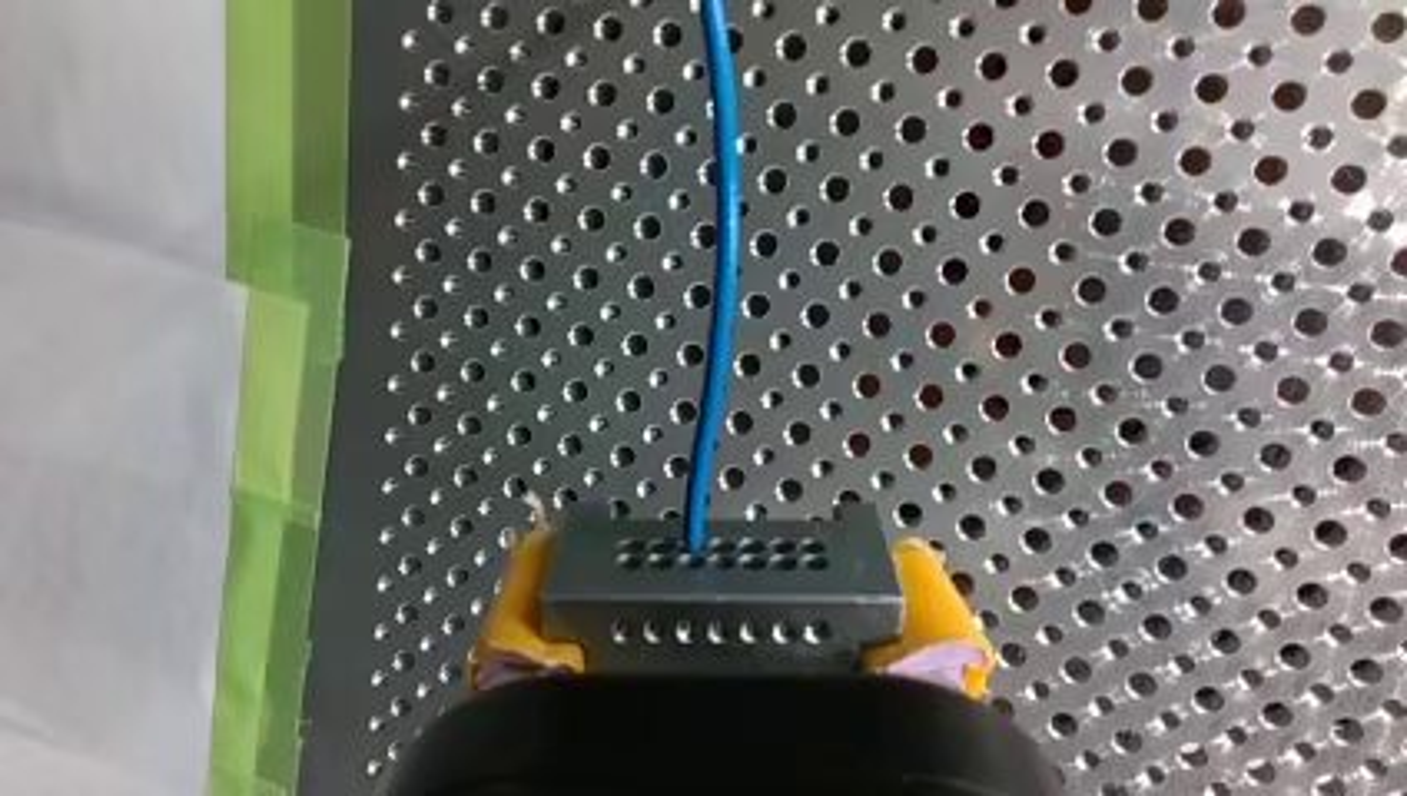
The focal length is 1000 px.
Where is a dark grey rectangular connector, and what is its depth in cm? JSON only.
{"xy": [778, 601], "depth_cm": 12.0}
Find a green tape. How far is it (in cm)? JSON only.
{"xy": [290, 38], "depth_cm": 35.2}
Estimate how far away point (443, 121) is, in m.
0.343
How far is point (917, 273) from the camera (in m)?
0.312
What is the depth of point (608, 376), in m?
0.347
